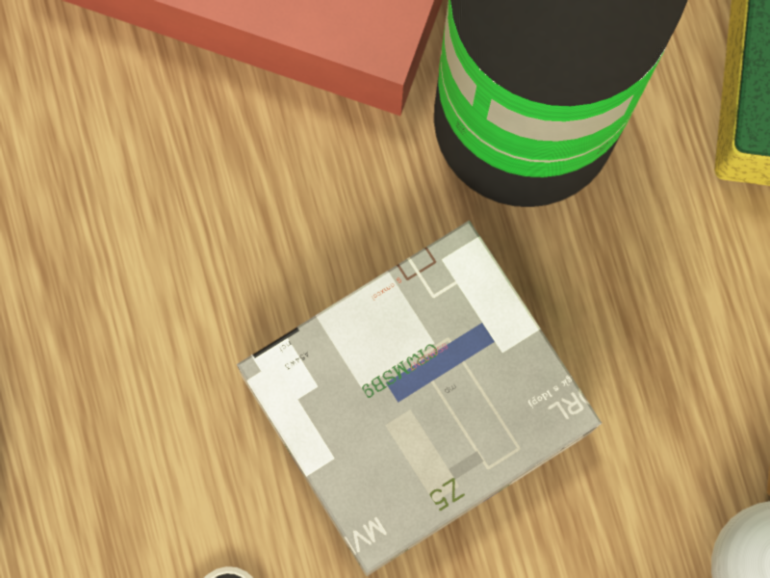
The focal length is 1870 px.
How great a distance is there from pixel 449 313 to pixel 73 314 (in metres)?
0.122

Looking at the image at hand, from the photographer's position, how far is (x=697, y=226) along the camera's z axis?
60.2 cm

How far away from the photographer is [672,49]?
613mm

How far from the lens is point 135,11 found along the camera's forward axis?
1.957 ft

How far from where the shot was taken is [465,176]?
59.6 centimetres

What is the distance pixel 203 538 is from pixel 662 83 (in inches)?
8.19

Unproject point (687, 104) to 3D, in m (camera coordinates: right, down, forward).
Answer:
(0.099, -0.060, 0.610)

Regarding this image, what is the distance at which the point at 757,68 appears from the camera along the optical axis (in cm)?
57.1

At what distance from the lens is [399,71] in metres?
0.575

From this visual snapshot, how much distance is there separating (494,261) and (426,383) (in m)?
0.043

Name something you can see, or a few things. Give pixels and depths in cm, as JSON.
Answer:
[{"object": "box", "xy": [418, 397], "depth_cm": 56.2}]

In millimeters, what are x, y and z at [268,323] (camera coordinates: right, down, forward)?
(-37, 11, 595)

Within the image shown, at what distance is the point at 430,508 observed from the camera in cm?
55.6

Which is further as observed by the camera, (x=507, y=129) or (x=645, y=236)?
(x=645, y=236)

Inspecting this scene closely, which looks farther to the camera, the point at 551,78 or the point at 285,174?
the point at 285,174

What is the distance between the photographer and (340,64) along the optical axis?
57.5 cm

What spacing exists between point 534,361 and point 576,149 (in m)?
0.068

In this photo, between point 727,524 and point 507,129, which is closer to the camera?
point 507,129
